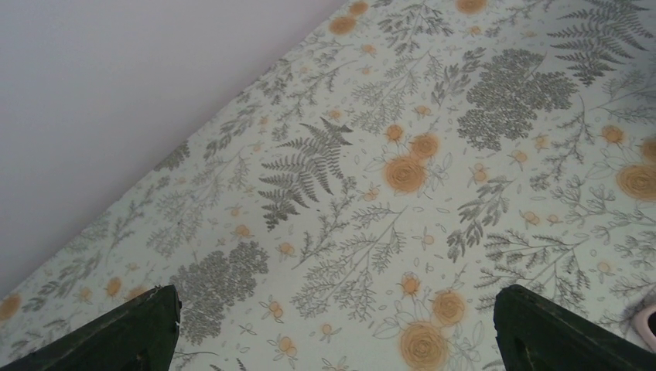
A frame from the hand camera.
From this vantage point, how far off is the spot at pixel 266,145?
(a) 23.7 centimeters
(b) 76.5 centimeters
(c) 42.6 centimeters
c

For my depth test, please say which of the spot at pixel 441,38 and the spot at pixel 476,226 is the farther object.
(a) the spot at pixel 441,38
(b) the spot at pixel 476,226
a

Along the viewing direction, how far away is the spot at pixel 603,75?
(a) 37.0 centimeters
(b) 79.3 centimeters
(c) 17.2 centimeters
a

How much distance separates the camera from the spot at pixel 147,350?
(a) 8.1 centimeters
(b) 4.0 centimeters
a

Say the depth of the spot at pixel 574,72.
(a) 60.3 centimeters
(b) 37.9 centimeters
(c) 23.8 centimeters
b

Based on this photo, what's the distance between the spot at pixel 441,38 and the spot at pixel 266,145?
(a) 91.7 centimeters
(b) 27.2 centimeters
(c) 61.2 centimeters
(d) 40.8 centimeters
b

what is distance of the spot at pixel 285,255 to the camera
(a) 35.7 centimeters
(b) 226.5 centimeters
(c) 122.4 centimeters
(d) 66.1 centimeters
a

